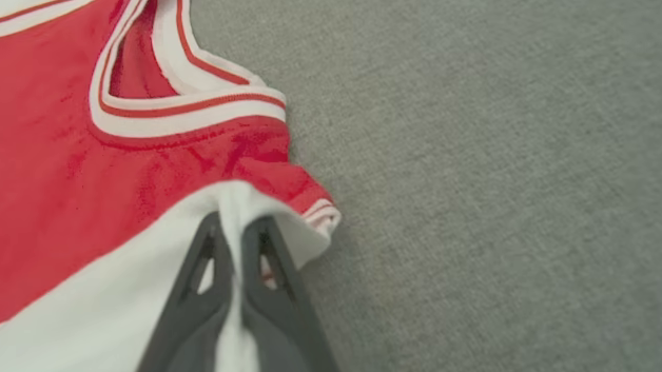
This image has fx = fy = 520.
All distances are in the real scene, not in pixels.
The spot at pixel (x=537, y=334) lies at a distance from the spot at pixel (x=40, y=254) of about 16.3 cm.
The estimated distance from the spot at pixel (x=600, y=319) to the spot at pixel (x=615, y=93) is 8.0 cm.
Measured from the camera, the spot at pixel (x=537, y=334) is 14.7 cm away.
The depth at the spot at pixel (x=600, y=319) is 14.6 cm.
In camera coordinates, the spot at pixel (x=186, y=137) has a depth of 19.2 cm.
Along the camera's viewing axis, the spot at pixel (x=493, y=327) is 14.9 cm out.
